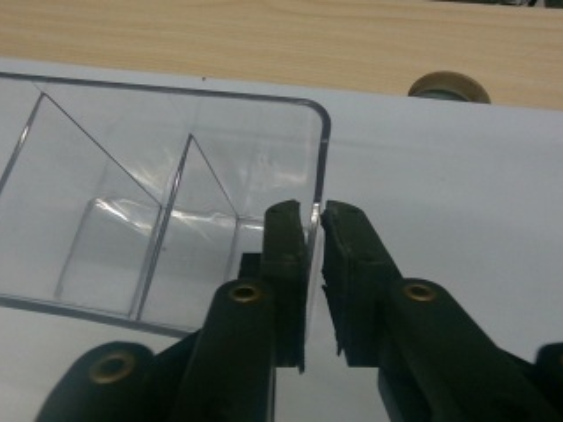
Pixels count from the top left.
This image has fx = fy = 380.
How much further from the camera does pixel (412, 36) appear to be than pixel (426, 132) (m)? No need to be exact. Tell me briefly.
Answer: 0.05 m.
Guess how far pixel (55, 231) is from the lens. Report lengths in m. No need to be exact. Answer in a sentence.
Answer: The depth is 0.20 m.
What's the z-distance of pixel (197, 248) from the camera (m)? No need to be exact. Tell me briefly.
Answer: Approximately 0.19 m.
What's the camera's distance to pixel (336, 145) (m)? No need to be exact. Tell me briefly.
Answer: Depth: 0.20 m.
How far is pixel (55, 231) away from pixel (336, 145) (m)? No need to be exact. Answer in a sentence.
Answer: It's about 0.16 m.
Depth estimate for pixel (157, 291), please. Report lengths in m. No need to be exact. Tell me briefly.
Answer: Roughly 0.19 m.
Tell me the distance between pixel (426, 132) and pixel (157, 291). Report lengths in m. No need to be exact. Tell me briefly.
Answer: Approximately 0.16 m.
